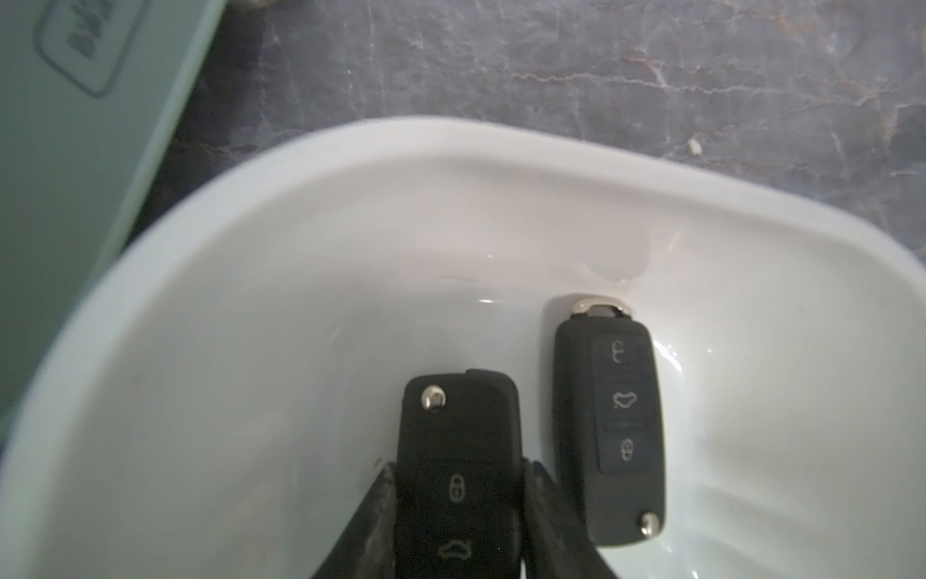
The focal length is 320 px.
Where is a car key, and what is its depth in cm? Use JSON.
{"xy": [458, 465], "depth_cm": 8.1}
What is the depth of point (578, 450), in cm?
9.9
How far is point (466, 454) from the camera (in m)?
0.082
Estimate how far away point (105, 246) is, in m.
0.076
